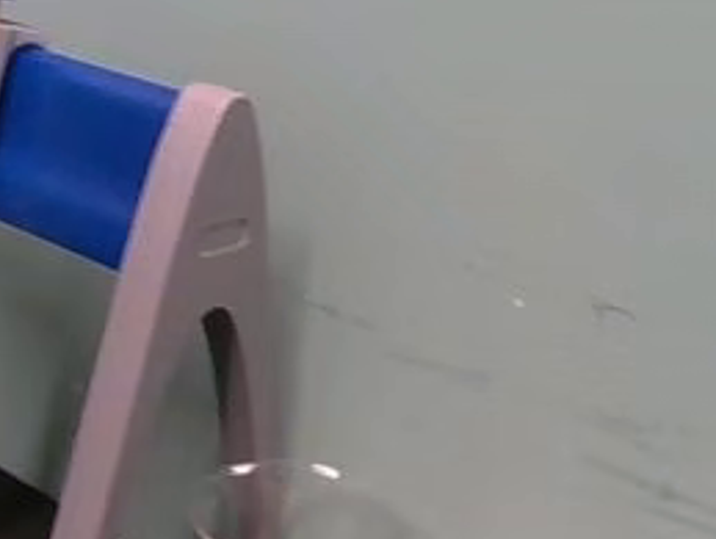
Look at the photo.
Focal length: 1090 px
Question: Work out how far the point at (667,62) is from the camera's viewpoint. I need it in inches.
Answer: 15.0in

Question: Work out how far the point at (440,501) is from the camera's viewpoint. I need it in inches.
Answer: 18.2in

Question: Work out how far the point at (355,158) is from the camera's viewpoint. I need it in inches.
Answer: 18.1in

